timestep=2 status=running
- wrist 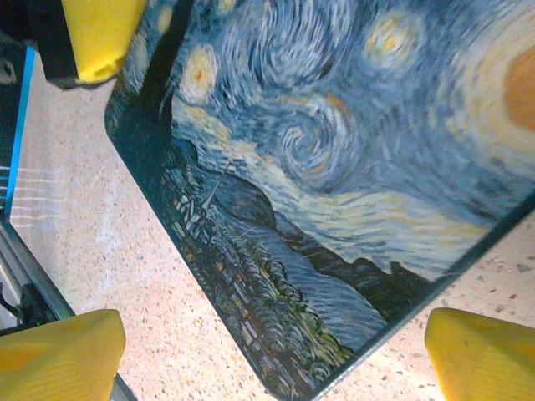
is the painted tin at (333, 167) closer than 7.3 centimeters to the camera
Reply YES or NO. NO.
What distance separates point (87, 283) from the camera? About 35.0 centimeters.
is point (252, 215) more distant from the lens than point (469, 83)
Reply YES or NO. YES.
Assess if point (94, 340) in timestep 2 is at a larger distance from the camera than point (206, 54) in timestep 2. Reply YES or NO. NO.
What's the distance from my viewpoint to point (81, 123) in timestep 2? About 37.3 centimeters.
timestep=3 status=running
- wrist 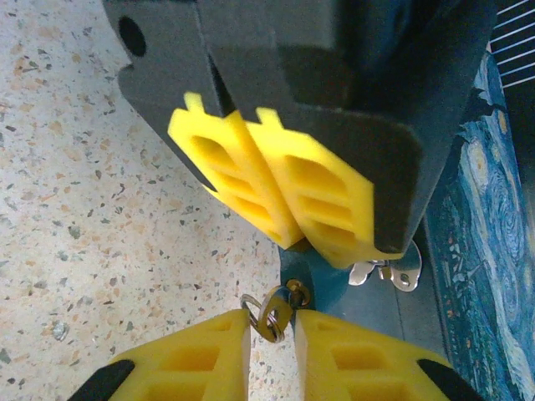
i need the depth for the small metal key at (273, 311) About 8.8 centimeters.
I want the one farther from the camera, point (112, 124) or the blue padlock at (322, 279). Point (112, 124).
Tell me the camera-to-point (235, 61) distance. About 3.8 centimeters.
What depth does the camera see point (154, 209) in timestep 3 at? About 12.3 centimeters.
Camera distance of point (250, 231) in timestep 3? About 15.0 centimeters.
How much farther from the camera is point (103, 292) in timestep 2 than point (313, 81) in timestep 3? 29.5 centimeters.
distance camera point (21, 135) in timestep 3 About 9.8 centimeters.
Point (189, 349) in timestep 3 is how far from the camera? About 7.2 centimeters.
